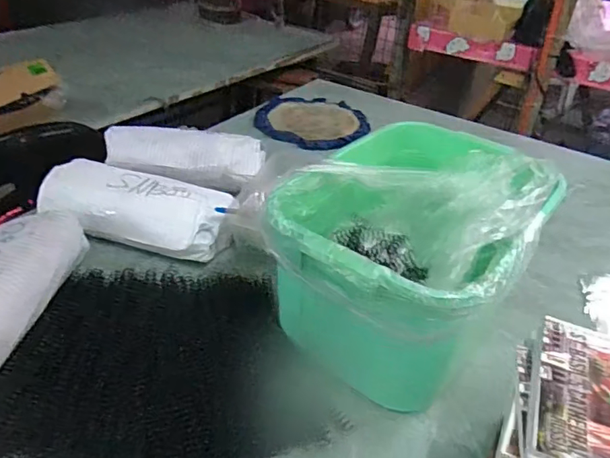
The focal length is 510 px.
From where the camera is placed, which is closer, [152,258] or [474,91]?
[152,258]

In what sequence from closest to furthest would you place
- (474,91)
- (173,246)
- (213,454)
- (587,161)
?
(213,454) → (173,246) → (587,161) → (474,91)

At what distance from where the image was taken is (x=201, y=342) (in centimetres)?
57.4

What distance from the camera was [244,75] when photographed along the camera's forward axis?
200.2cm

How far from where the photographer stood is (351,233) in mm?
682

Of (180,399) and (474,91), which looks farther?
(474,91)

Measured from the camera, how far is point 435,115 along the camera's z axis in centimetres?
120.7

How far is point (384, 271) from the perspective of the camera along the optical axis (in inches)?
17.41

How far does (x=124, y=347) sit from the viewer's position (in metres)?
0.56

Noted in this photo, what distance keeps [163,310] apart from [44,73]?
3.577ft

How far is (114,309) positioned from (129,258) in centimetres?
11.8

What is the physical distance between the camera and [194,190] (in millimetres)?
738

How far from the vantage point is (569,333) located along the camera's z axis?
18.08 inches

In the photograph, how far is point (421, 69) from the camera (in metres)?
2.50

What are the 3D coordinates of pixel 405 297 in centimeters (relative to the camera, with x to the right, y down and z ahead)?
(8.4, 5.7, 42.9)

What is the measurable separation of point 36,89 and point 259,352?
1177 millimetres

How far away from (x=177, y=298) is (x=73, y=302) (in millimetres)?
117

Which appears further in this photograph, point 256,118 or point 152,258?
point 256,118

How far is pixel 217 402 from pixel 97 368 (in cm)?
13.3

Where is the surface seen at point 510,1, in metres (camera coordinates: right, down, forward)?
(0.947, -1.050, 2.375)

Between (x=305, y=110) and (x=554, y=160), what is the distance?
567mm

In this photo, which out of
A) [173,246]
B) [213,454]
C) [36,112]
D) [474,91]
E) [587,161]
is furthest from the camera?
[474,91]

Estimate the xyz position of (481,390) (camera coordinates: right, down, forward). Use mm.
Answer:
(196, 178, 569)
